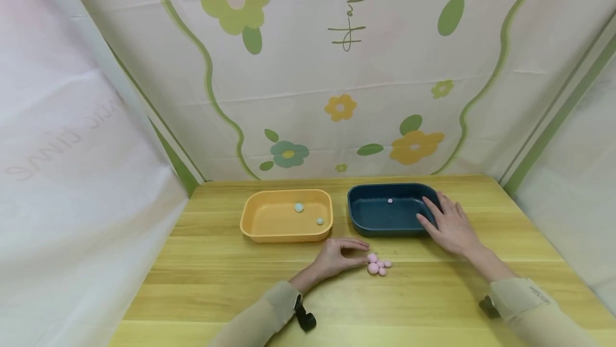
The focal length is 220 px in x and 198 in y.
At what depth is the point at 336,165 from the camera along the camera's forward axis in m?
0.73

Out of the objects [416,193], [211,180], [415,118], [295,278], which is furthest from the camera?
[211,180]

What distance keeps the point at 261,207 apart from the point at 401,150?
466mm

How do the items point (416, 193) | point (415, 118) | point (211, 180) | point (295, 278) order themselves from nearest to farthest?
point (295, 278), point (415, 118), point (416, 193), point (211, 180)

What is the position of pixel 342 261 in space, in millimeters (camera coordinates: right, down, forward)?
(77, 220, 507)

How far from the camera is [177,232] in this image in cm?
65.8

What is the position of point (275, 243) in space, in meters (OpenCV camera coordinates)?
(-0.088, 0.208, 0.600)

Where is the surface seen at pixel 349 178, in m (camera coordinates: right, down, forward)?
(0.141, 0.018, 0.771)

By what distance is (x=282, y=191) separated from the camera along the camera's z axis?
0.68 meters

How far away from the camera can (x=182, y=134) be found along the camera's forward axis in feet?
2.15

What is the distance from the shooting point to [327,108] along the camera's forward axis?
0.57 m

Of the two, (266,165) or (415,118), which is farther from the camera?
(266,165)

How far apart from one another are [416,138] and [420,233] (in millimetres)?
293

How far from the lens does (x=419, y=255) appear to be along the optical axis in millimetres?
552

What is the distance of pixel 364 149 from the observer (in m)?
0.68

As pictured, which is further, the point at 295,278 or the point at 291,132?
the point at 291,132

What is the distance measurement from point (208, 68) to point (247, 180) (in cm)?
43.1

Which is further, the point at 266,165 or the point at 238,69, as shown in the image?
the point at 266,165

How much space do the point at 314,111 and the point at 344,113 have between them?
0.08m

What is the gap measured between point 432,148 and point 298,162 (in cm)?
41.4

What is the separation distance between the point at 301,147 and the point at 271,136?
0.09 metres

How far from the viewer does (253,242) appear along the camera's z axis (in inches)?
23.87

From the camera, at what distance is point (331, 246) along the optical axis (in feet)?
1.70
